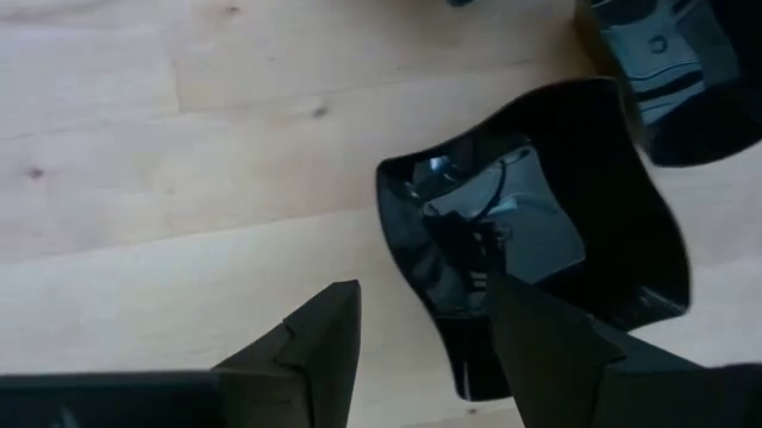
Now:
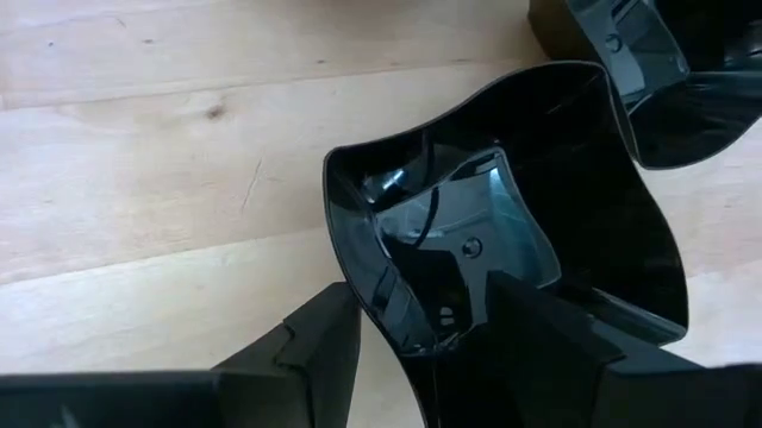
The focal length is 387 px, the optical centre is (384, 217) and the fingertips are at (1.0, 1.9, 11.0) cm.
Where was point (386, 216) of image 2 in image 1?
[431, 205]
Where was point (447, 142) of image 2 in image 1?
[484, 143]
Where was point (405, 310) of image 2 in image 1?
[442, 278]
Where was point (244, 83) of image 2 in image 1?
[343, 88]
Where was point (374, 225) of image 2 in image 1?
[419, 214]
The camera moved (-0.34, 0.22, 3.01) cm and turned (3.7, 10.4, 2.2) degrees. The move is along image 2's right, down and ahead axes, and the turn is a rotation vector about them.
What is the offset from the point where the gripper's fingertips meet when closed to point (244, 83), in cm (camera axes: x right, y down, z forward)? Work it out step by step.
Same point in image 1: (343, 88)
Lens distortion: small
Corrected for the turn = (343, 88) rotated by (-3.7, -10.4, -2.2) degrees = (267, 114)
Parallax in y = 114 − 83 = 31 px
Pixels from centre = 114 − 217 = -103 px
Depth = (focal length × move down − pixels from centre × move ahead) / parallax = (387 × 0.22 − (-103) × 3.01) / 31 = (85.14 − (-310.03)) / 31 = 395.17 / 31 = 12.7 cm
Right of the camera = (x − centre x) × depth / focal length = (244 − 384) × 12.7 / 387 = -4.6 cm
Down from the camera = (y − centre y) × depth / focal length = (83 − 217) × 12.7 / 387 = -4.4 cm
Offset = (right, down, depth) − fingertips = (-4.6, -4.4, 12.7) − (1.0, 1.9, 11.0) = (-5.6, -6.3, 1.7) cm
If I closed now, would that point be between the fingertips? no
